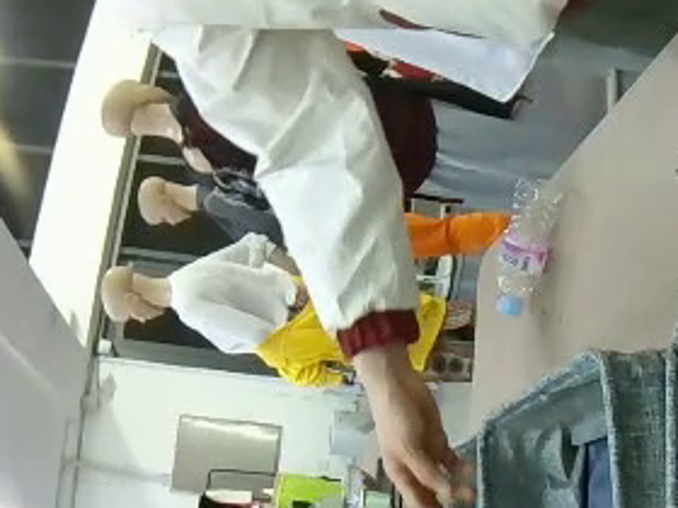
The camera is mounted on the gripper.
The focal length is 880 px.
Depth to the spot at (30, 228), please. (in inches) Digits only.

234.5

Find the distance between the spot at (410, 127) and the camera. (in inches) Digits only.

85.7

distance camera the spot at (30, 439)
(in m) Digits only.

4.733

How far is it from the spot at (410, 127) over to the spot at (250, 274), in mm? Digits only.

807

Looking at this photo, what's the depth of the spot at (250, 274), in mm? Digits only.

2728

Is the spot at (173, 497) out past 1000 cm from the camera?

No

